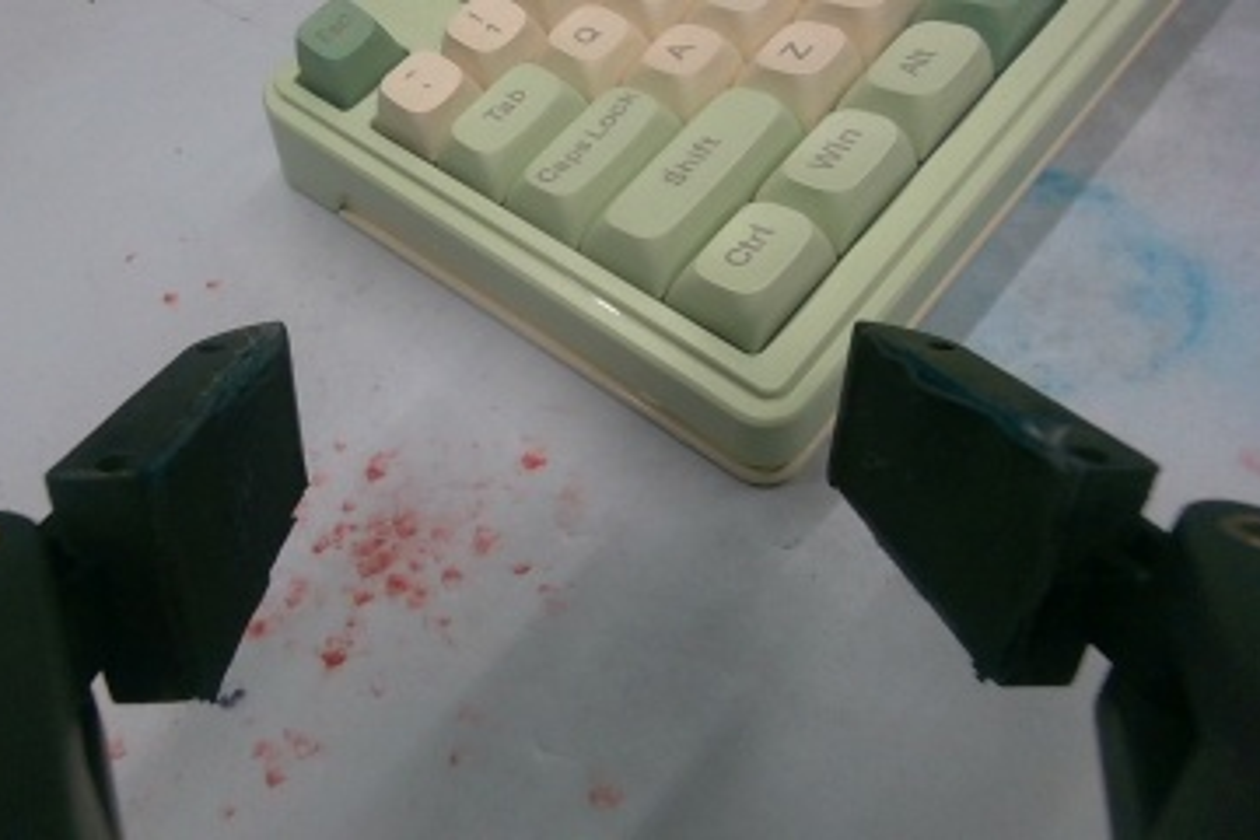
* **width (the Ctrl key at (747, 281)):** 0.022 m
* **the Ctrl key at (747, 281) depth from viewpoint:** 0.116 m
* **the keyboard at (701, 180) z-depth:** 0.126 m
